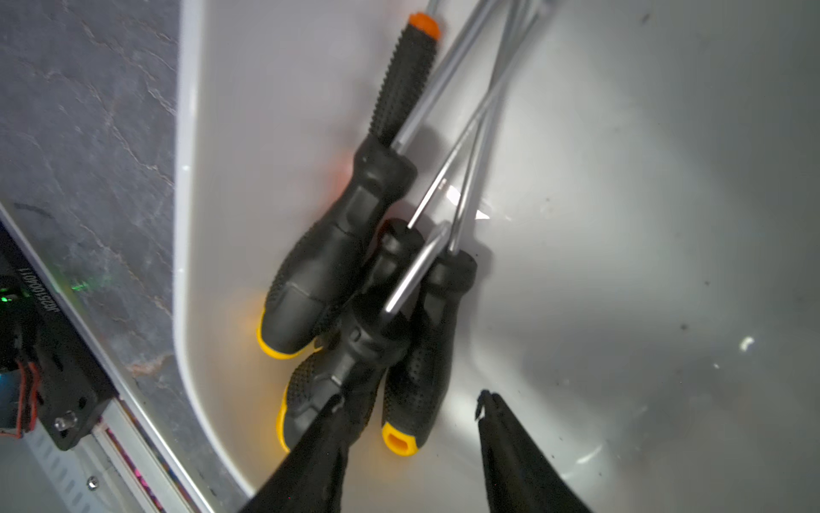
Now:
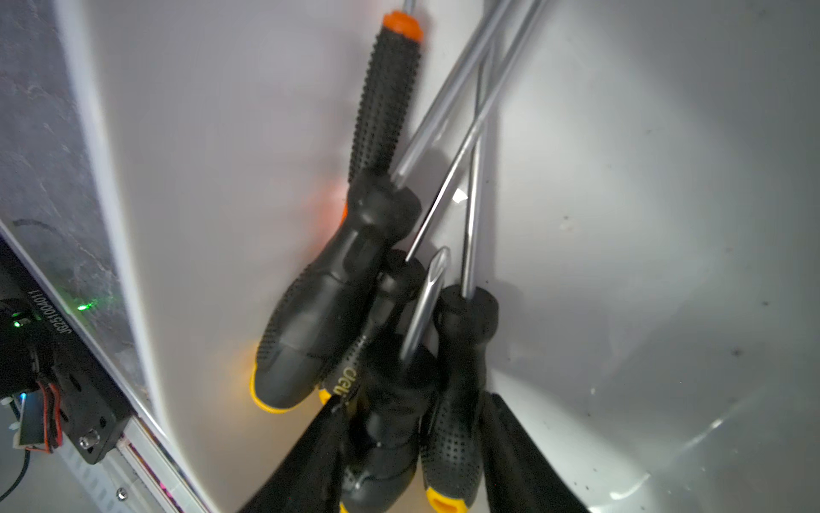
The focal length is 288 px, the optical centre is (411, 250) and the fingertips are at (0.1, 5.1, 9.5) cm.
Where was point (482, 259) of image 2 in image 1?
[468, 226]
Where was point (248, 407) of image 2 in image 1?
[251, 353]
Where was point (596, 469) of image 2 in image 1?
[562, 438]
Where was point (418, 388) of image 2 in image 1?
[393, 340]
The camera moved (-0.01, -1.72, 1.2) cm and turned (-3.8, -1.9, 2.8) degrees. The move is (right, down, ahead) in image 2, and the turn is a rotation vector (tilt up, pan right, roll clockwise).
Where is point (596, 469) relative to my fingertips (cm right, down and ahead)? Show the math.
Match in image 1: (562, 438)
Lens distortion: small
Without the rotation = (562, 438) rotated by (3.8, 1.9, -2.8) degrees = (577, 407)
Shift in y = 407 - 469 = -62 px
Pixels from centre = 407 - 250 = 157 px
Depth = (focal length · move down - pixels from centre · move ahead) / shift = (288 · (-1.72) - 157 · 1.2) / (-62) = (-495.36 - 188.4) / (-62) = -683.76 / (-62) = 11.0 cm
Right of the camera ≈ 7.1 cm
Down from the camera ≈ 7.8 cm
From the fingertips = (right, down, depth) - fingertips = (7.1, 7.8, 11.0) - (0.1, 5.1, 9.5) = (7.0, 2.7, 1.5) cm
Is that point where the fingertips would close? no
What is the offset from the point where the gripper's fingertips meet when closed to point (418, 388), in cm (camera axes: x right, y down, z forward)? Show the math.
Match in image 1: (393, 340)
Lens distortion: small
Without the rotation = (393, 340) rotated by (3.8, 1.9, -2.8) degrees = (407, 320)
Shift in y = 320 - 388 = -68 px
Pixels from centre = 320 - 250 = 70 px
Depth = (focal length · move down - pixels from centre · move ahead) / shift = (288 · (-1.72) - 70 · 1.2) / (-68) = (-495.36 - 84) / (-68) = -579.36 / (-68) = 8.5 cm
Right of the camera ≈ 0.2 cm
Down from the camera ≈ 3.8 cm
From the fingertips = (right, down, depth) - fingertips = (0.2, 3.8, 8.5) - (0.1, 5.1, 9.5) = (0.1, -1.3, -1.0) cm
Is that point where the fingertips would close? maybe
